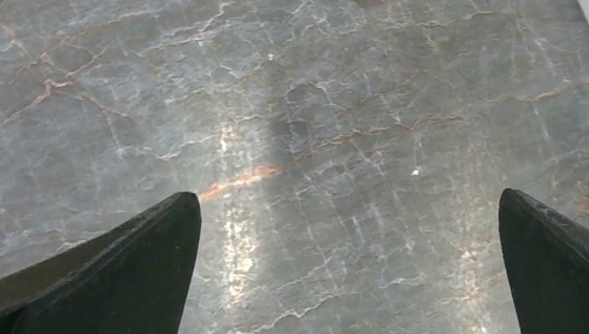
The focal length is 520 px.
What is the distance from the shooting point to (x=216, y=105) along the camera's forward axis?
0.30m

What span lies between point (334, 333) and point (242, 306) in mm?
56

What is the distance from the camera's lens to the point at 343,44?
29.5cm

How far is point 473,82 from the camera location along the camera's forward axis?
0.29 metres

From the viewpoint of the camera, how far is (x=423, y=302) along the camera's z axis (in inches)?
12.10

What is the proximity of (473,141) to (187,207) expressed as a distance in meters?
0.20

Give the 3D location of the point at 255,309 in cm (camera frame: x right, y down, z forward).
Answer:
(-2.1, 8.2, 31.2)

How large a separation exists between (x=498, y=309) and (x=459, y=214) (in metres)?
0.06

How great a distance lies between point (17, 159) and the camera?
1.017ft

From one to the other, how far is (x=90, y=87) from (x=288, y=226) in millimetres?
136

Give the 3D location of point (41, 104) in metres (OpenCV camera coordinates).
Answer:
(-0.140, -0.036, 0.306)

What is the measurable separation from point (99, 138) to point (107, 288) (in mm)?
224

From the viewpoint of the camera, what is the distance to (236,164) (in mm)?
304

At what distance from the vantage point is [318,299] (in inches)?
12.20

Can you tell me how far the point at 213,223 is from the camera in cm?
30.8

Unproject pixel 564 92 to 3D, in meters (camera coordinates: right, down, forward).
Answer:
(0.160, -0.044, 0.291)

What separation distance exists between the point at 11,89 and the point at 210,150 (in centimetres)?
11.4

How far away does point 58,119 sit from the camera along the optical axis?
0.31m
